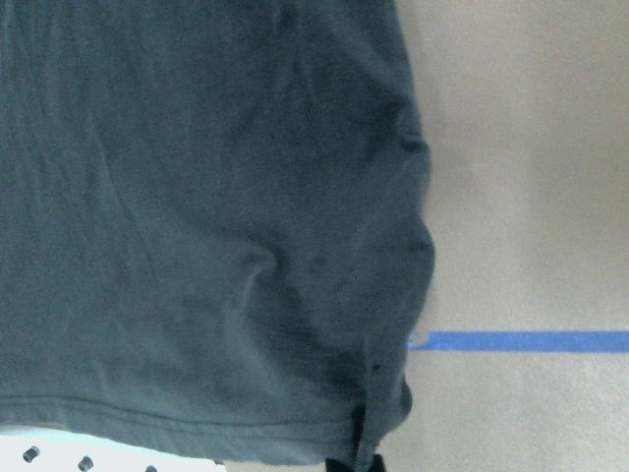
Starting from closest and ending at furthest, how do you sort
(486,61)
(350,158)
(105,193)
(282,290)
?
(486,61) → (350,158) → (282,290) → (105,193)

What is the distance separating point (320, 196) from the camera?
207 mm

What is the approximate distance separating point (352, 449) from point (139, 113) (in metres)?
0.196

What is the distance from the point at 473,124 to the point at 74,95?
21.4 cm

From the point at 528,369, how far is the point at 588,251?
0.058 meters

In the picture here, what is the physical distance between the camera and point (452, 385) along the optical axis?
21.4cm

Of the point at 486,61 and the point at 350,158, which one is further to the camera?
the point at 350,158

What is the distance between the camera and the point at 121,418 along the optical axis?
0.281m

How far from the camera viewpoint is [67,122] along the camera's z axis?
10.30 inches

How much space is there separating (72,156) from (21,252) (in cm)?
8.6

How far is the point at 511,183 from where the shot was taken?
0.179 meters

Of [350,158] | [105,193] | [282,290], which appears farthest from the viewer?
[105,193]

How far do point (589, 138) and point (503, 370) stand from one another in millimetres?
104

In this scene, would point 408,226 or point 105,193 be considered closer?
point 408,226

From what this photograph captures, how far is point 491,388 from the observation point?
0.207 metres

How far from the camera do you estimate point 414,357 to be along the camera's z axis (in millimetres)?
217

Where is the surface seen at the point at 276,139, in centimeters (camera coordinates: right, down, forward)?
(-1.8, -4.5, 21.2)

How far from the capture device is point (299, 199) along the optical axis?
8.33 inches

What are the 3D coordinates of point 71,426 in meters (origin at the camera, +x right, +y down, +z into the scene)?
(-0.162, 0.127, 0.301)

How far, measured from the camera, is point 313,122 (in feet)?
0.665

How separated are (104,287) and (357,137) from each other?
184 millimetres

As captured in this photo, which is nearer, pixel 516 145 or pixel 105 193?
pixel 516 145

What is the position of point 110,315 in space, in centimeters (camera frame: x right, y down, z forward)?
(-12.5, 4.9, 27.7)
